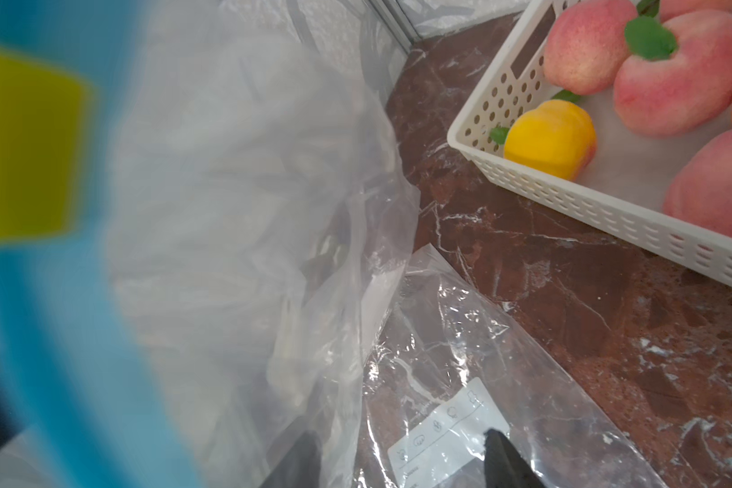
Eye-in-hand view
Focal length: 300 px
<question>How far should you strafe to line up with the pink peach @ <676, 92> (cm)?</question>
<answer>right 19</answer>
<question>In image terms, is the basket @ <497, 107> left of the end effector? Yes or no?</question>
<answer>no</answer>
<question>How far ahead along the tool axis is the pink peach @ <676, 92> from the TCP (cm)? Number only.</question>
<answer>18</answer>
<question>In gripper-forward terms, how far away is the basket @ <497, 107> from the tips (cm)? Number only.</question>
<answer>30</answer>
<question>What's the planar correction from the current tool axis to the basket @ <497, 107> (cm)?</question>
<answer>right 10 and up 9</answer>
